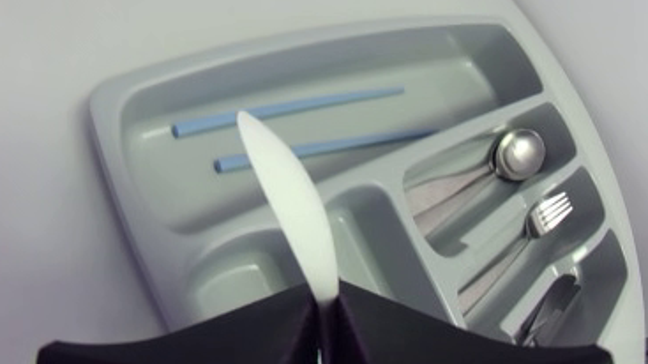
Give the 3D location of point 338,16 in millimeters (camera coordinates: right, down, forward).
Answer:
(11, -133, 305)

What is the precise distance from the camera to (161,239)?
151 millimetres

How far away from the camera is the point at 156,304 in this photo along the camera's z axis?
16.9 centimetres

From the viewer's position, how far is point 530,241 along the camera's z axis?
12.40 inches

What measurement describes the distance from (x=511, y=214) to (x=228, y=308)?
8.33 inches

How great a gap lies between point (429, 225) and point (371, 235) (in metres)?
0.07

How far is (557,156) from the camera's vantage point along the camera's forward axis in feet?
1.06

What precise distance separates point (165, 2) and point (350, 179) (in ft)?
0.56

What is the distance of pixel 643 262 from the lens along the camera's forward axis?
56.8 cm

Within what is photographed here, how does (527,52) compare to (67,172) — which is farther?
(527,52)

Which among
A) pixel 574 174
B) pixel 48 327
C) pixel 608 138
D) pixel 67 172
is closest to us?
pixel 48 327

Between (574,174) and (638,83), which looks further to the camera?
(638,83)

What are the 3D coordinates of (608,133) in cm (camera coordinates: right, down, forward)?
(46.6, -8.0, 53.7)

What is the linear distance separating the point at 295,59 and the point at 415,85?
13.0 cm

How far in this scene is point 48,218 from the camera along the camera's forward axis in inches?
6.19

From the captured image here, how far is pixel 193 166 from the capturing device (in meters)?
0.20

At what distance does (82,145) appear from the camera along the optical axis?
0.582 feet
